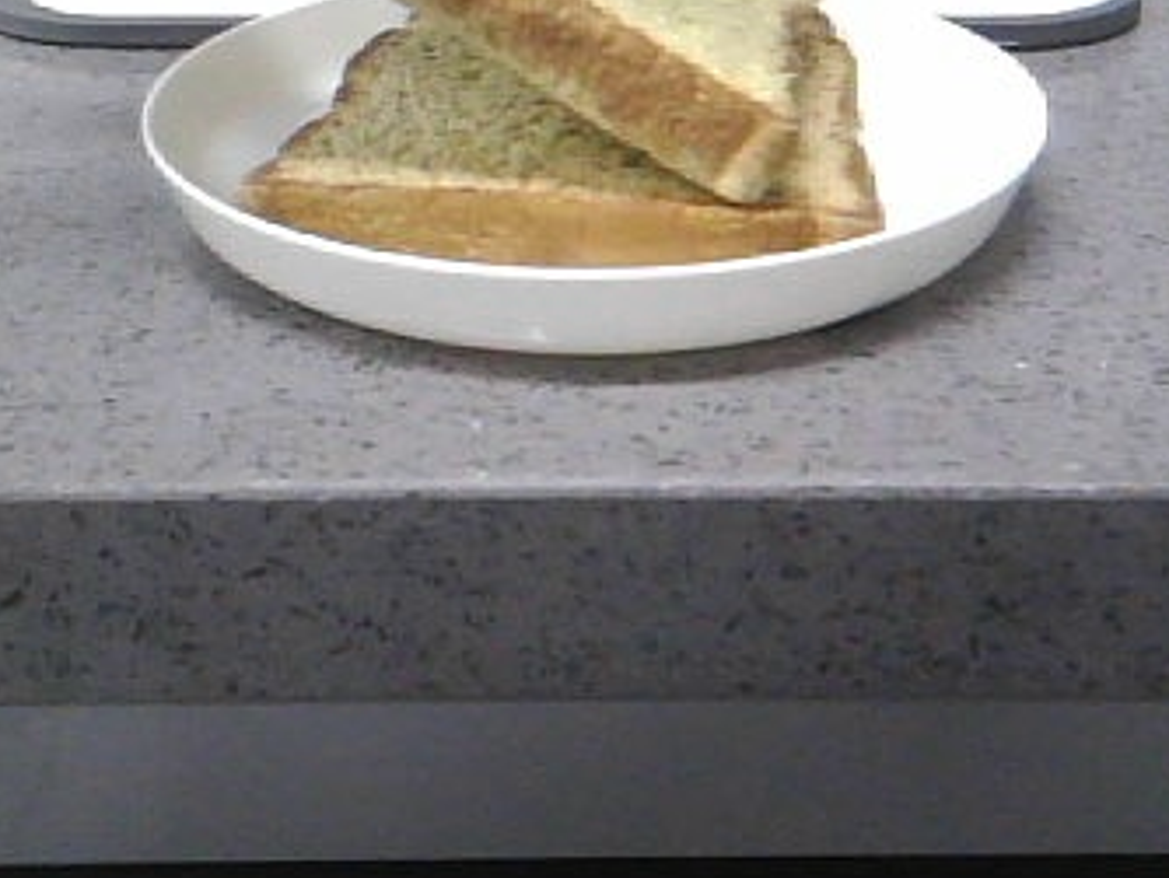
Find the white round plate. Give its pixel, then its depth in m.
(953, 127), 0.379 m
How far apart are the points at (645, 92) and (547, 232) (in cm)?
3.2
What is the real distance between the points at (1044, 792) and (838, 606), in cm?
7.2
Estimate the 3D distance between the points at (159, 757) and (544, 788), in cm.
6.8
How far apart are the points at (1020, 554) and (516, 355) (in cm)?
8.7
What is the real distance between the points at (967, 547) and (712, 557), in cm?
3.9
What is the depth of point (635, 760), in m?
0.303
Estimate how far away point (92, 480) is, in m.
0.260
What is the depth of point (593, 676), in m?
0.272
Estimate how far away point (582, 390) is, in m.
0.287
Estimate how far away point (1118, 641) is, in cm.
26.9
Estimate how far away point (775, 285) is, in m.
0.281
